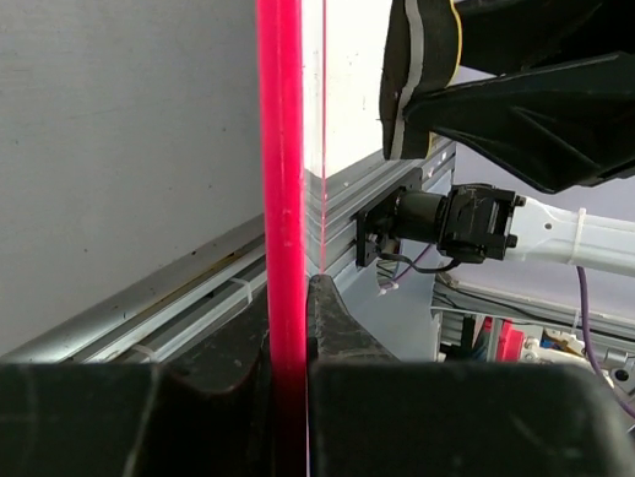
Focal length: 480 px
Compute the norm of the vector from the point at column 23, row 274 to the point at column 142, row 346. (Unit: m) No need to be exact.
Just about 0.09 metres.
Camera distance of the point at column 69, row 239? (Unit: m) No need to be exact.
The depth is 0.23 metres.
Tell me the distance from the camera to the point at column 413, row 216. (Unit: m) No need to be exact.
About 0.58 metres from the camera.
